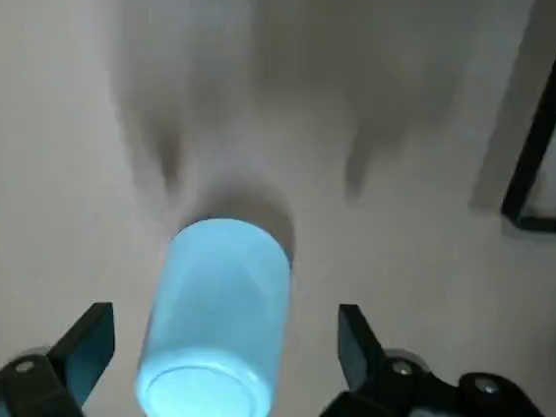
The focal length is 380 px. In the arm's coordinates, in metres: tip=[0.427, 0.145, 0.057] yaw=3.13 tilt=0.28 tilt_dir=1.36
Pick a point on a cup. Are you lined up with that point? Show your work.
Cup: pixel (217, 309)
Where the gripper would land: (228, 310)
Gap right in the image ≈ -0.004 m
Gap up in the image ≈ 0.003 m
Image right, in the arm's axes = (cos(yaw), sin(yaw)) = (cos(3.13), sin(3.13)) = (-1.000, 0.012)
Image up, in the arm's axes = (-sin(yaw), cos(yaw)) = (-0.012, -1.000)
Move = gap right × image right + gap up × image up = -0.004 × (-1.000, 0.012) + 0.003 × (-0.012, -1.000) = (0.004, -0.003) m
Target = tip + move = (0.427, 0.145) + (0.004, -0.003) = (0.431, 0.142) m
Length of the move = √(0.004² + (-0.003)²) = 0.005 m
Lined up (within 0.02 m)? 0.005 < 0.02, so yes
